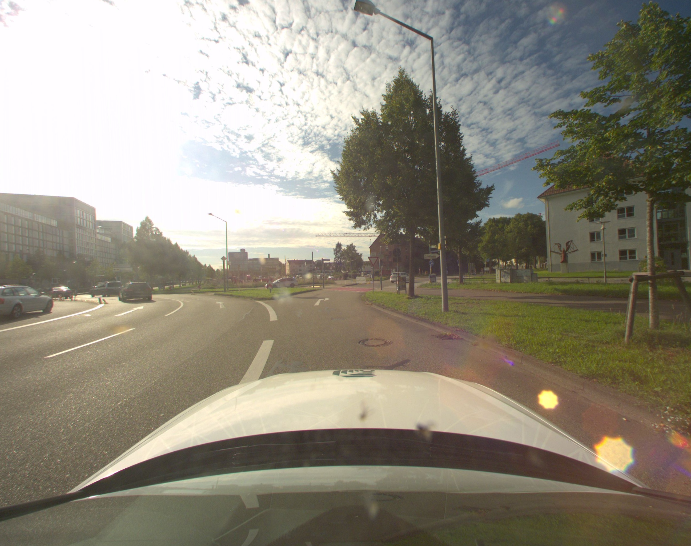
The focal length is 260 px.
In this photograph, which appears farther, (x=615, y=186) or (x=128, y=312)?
(x=128, y=312)

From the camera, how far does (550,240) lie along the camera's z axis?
127 feet

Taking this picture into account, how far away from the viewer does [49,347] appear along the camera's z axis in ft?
20.1

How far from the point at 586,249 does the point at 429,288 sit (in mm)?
29881

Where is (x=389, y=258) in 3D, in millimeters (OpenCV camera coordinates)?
(11499, -3787, 75397)

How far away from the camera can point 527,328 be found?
577cm

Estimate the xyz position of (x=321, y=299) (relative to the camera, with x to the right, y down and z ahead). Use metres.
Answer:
(-1.90, 1.81, 16.94)

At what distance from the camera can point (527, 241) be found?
228 feet

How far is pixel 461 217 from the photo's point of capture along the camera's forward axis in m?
10.9

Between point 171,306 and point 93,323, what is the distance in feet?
19.1

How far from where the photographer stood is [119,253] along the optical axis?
51.5 metres

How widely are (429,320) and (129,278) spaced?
95360 mm

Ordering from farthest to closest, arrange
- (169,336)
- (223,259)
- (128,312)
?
(223,259) → (128,312) → (169,336)

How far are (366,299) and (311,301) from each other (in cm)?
340

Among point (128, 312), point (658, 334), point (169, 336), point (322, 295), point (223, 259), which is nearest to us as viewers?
point (658, 334)

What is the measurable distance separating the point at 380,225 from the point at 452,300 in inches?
279

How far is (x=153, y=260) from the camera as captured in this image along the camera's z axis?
50483 mm

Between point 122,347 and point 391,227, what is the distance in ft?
47.2

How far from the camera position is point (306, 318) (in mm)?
9260

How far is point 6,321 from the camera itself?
1081cm

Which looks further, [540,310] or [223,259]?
[223,259]

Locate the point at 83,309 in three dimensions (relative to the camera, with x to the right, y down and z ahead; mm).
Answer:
(-15257, 2159, 14772)

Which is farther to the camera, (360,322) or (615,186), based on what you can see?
(360,322)
